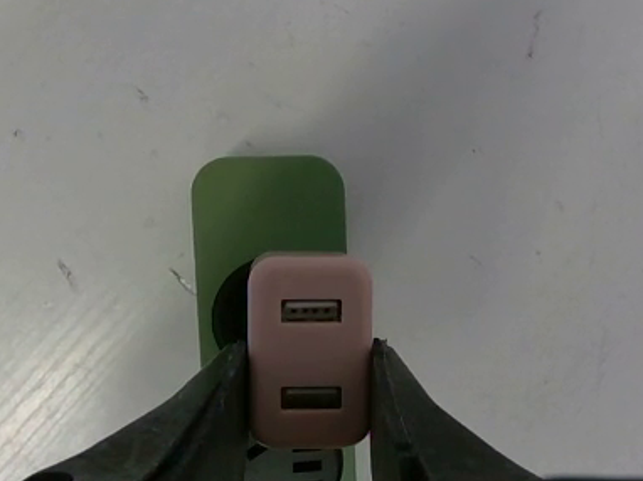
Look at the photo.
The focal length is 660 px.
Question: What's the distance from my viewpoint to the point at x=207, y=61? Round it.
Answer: 22 cm.

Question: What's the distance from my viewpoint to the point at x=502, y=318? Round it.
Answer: 23 cm.

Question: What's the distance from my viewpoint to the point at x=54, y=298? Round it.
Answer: 21 cm.

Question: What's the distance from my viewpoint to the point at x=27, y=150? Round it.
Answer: 21 cm.

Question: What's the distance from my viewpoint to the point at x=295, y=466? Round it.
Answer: 19 cm.

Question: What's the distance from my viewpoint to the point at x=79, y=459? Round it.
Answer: 9 cm.

